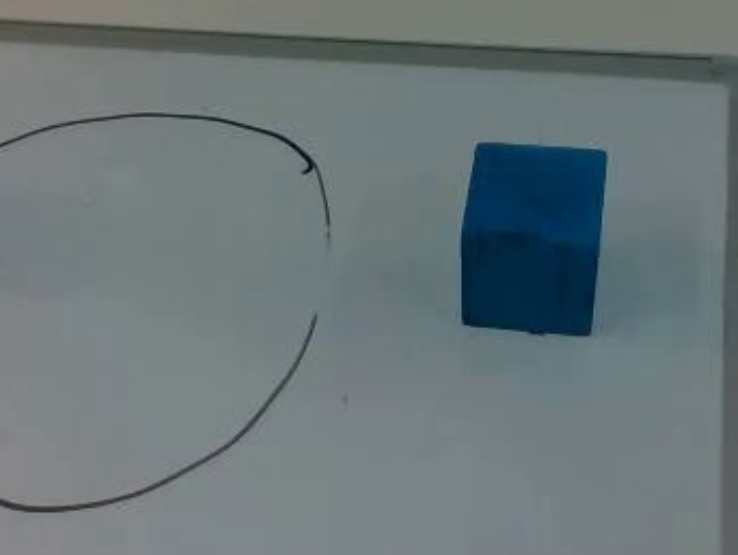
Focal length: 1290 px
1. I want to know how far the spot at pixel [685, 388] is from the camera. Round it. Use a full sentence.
Measured from the camera, the spot at pixel [685, 388] is 0.45 m away.
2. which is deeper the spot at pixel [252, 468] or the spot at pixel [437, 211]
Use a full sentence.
Of the spot at pixel [252, 468] and the spot at pixel [437, 211], the camera is farther from the spot at pixel [437, 211].
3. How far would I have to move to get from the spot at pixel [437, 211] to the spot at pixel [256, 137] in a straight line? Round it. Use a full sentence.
Taking depth into account, the spot at pixel [437, 211] and the spot at pixel [256, 137] are 0.09 m apart.
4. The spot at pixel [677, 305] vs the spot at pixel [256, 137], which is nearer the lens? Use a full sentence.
The nearer to the camera, of the spot at pixel [677, 305] and the spot at pixel [256, 137], is the spot at pixel [677, 305].
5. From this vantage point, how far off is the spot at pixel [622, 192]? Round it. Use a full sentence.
As far as I can tell, the spot at pixel [622, 192] is 0.52 m from the camera.
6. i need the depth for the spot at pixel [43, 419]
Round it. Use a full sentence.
Looking through the camera, the spot at pixel [43, 419] is about 0.47 m away.
